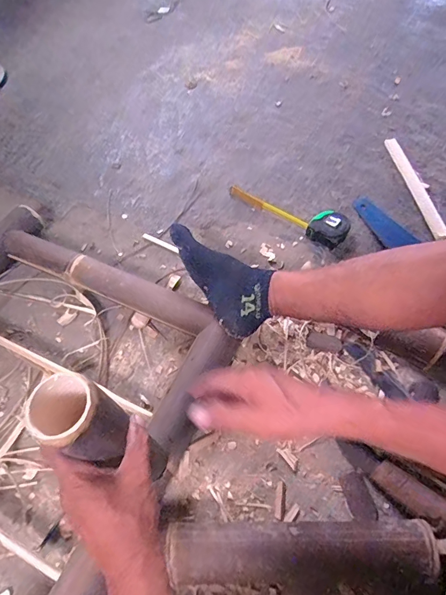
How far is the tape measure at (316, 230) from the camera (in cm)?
88.0
